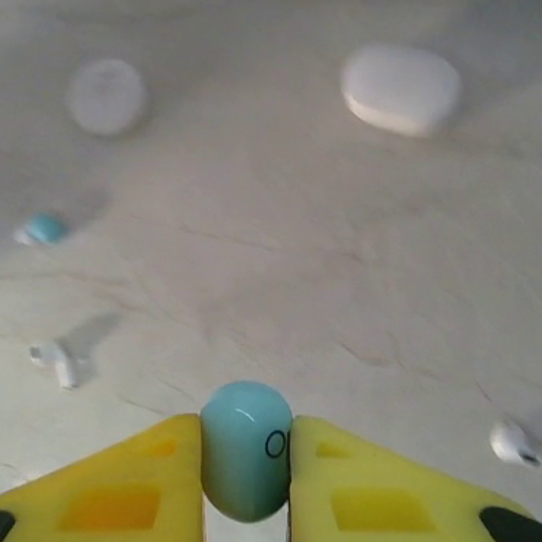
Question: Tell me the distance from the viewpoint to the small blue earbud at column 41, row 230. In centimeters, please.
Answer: 34.1

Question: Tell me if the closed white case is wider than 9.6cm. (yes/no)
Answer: no

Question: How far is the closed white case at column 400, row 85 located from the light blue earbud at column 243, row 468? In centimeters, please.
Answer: 25.4

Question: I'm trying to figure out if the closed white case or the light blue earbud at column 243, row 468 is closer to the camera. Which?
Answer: light blue earbud

